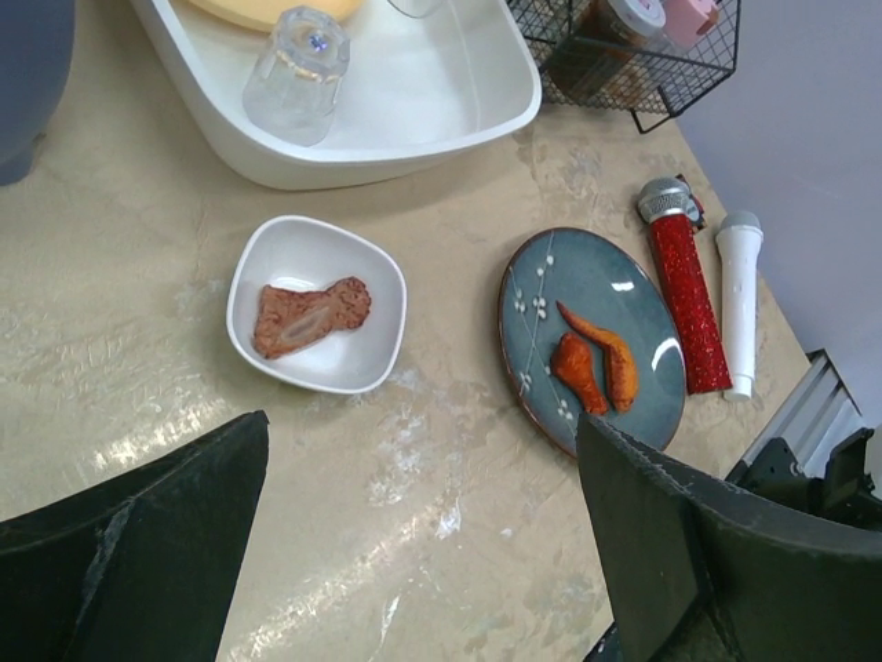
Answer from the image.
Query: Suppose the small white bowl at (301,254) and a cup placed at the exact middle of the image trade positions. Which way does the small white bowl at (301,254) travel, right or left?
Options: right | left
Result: right
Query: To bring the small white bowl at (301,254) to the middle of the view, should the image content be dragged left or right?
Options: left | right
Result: right
